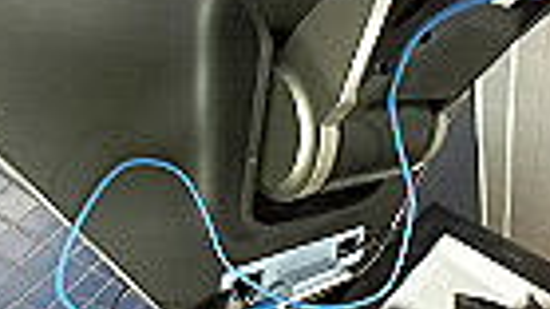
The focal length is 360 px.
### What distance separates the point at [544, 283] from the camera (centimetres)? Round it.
79 cm.

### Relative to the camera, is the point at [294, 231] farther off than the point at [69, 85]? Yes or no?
Yes.

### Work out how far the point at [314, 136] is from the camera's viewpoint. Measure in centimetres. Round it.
27 cm.

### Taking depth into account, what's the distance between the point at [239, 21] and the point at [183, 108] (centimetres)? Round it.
8 cm.

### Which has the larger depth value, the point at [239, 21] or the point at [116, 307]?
The point at [116, 307].

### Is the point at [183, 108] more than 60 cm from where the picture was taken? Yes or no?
No.

